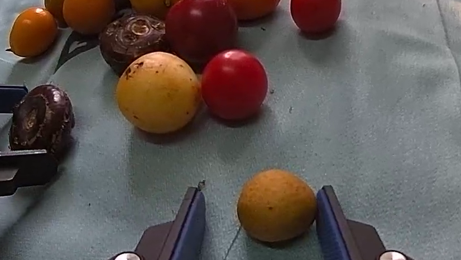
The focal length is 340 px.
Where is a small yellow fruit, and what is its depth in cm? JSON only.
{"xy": [275, 204], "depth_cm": 10.7}
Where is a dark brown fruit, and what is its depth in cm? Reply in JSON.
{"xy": [42, 124], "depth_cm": 14.0}
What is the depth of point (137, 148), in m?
0.150
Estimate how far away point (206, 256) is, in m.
0.114
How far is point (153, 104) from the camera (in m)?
0.135
